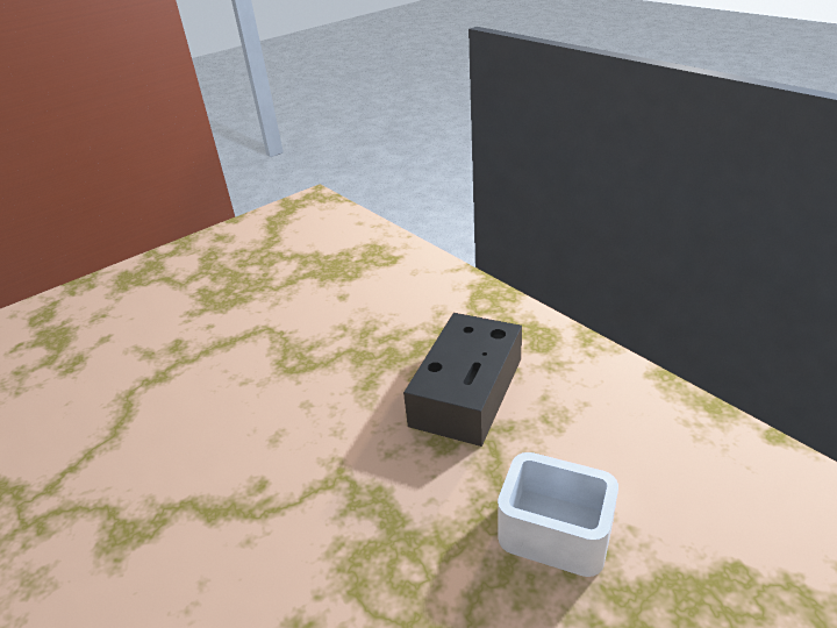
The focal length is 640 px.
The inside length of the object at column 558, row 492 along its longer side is 0.06 meters.
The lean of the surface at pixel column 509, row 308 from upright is 90°.
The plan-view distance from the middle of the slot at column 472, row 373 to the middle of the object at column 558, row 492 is 0.15 meters.
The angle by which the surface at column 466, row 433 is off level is 90°.
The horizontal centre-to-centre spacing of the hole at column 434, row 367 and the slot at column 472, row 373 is 0.04 meters.
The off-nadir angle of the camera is 54°.
